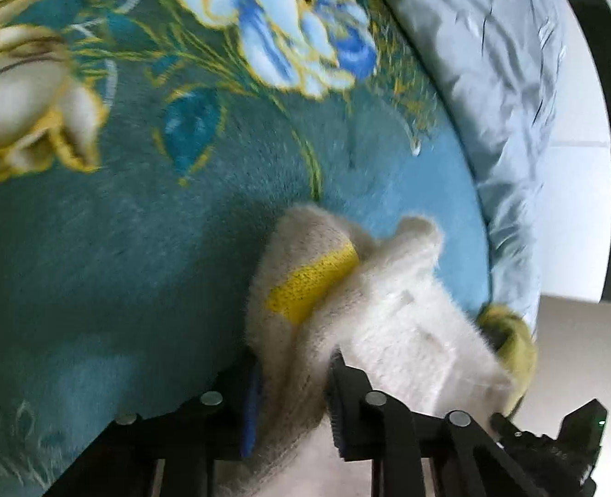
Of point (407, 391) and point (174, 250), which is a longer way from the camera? Of the two, point (407, 391) and point (174, 250), the farther is point (407, 391).
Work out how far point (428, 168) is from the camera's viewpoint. The camera is separated from point (428, 168) by 10.7 in.
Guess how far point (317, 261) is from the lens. The estimated depth of point (317, 261) from the camera is 4.5 in.
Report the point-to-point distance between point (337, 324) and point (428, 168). The distance from point (337, 324) to point (428, 168) is 9.2 in.
